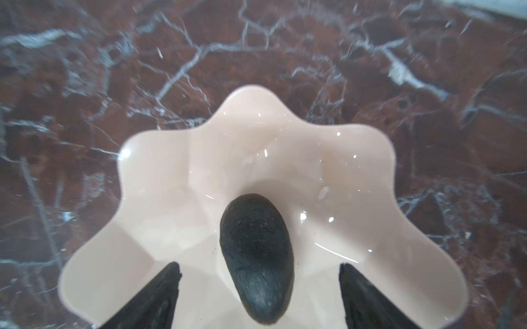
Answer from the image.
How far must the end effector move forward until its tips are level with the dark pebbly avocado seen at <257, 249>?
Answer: 3.0 centimetres.
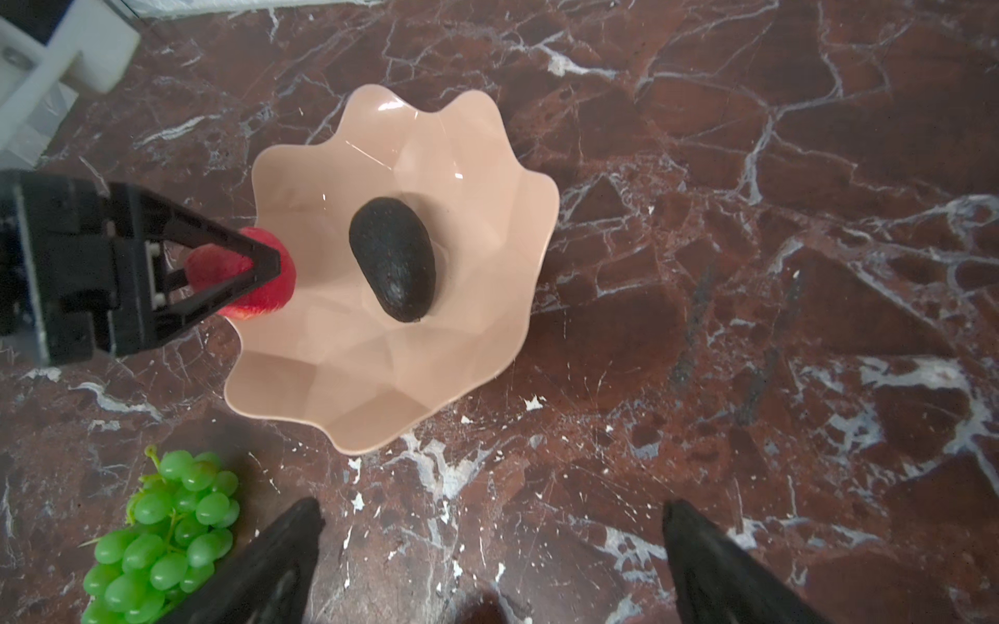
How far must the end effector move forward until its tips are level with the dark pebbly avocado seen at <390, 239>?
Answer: 17.9 centimetres.
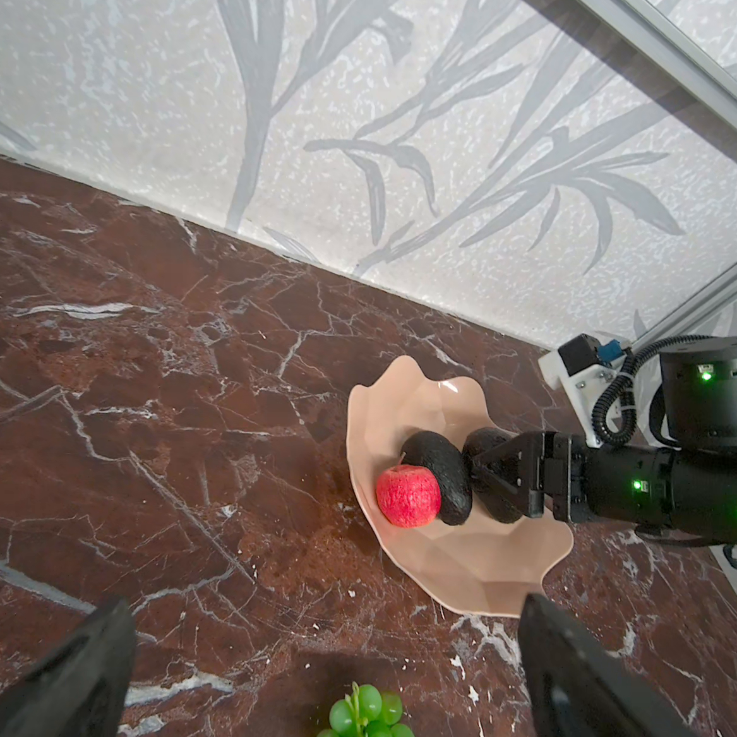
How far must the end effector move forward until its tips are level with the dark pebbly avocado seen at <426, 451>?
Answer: 28.5 centimetres.
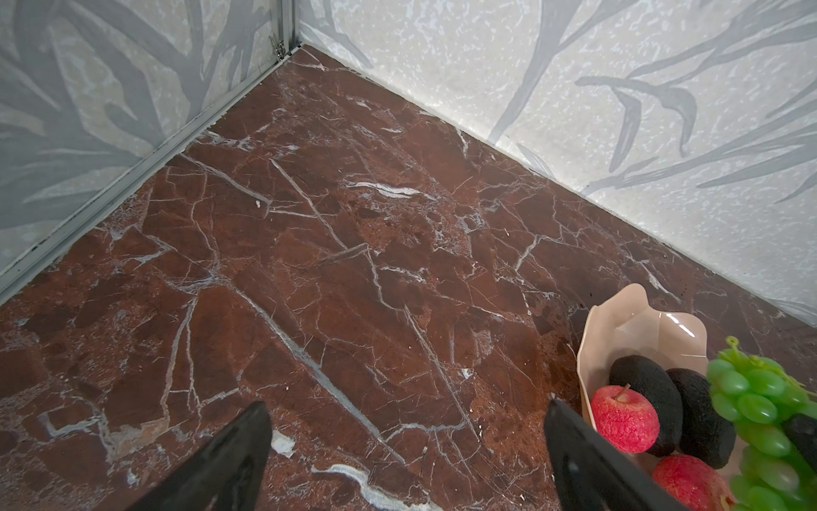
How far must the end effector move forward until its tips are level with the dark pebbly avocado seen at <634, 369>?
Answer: 16.8 centimetres.
